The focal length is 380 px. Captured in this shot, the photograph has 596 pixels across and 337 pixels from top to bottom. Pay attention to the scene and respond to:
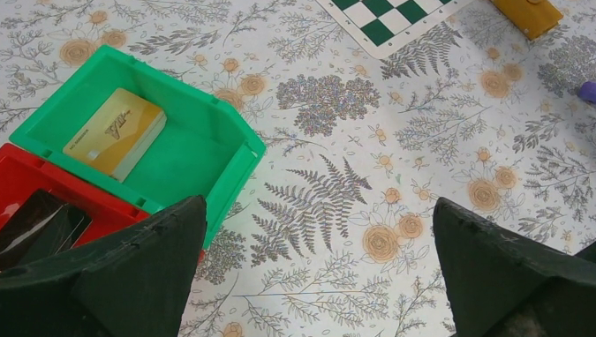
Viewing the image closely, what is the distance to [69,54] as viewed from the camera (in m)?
0.449

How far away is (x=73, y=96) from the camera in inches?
13.88

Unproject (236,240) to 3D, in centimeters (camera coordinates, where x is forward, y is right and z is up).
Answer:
(39.1, -6.2, -7.2)

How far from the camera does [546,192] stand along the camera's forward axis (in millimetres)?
453

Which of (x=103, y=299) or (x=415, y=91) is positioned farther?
(x=415, y=91)

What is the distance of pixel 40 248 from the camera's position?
0.348 m

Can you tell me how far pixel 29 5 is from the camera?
0.467 m

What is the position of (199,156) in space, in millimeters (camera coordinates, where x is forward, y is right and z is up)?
(416, -105, 13)

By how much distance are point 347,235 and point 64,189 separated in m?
0.267

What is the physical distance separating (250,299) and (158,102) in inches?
8.65

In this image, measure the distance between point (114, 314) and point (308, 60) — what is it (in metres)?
0.437

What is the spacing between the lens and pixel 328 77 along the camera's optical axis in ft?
1.571

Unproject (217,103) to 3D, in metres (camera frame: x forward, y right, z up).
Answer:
(0.358, -0.074, 0.061)

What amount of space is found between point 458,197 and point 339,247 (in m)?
0.158

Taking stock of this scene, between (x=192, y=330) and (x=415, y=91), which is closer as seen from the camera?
(x=192, y=330)

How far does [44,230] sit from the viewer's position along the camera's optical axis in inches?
13.96

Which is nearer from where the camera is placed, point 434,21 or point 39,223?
point 39,223

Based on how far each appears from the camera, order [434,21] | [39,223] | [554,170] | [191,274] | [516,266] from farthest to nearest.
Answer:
[434,21]
[554,170]
[39,223]
[191,274]
[516,266]

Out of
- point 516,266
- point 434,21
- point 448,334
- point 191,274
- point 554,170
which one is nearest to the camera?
point 516,266

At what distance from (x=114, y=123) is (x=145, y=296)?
33.1 centimetres

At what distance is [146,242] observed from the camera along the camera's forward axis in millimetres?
101

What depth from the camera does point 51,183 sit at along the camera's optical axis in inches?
13.21

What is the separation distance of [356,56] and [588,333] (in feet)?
1.553
